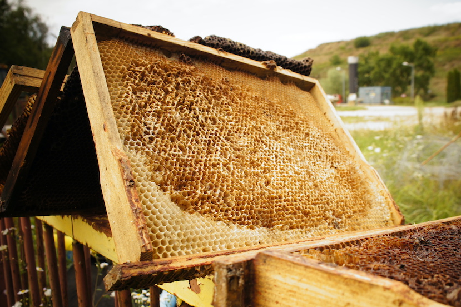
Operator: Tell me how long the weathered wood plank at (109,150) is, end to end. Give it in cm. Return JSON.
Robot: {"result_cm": 28.0}
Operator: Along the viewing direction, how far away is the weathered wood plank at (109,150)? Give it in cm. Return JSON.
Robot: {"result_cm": 41.4}
